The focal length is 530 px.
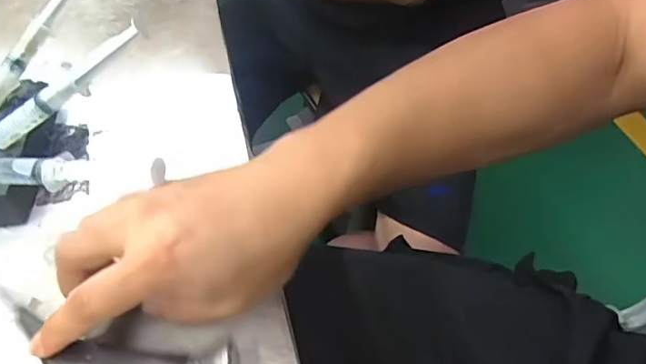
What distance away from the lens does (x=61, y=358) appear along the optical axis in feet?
0.91

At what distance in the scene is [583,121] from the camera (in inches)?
13.97

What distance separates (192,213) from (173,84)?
26.4 cm

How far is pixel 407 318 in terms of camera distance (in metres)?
0.51

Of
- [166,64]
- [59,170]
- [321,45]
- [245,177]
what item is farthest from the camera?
[321,45]

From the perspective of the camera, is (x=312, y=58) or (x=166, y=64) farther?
(x=312, y=58)

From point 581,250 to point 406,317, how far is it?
42.17 inches

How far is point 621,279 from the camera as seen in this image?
141.4 cm

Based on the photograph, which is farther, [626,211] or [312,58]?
[626,211]

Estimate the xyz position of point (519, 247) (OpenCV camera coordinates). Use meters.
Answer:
(0.503, 0.167, 1.417)

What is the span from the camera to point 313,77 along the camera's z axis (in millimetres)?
929

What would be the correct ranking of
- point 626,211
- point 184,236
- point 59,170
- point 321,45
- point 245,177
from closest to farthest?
point 184,236, point 245,177, point 59,170, point 321,45, point 626,211

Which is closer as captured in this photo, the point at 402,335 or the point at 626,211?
the point at 402,335

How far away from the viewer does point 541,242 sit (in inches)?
55.58

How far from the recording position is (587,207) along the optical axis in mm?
1385

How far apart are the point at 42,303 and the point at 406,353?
1.066 feet

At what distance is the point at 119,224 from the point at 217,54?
27.2 cm

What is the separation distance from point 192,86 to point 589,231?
1.22 meters

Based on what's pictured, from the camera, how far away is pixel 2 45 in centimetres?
50.7

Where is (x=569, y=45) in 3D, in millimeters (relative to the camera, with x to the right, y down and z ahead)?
(146, -81, 328)

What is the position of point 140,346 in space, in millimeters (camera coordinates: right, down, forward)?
(-104, 93, 291)

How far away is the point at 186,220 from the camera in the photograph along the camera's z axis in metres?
0.26

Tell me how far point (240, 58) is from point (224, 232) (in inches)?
25.91
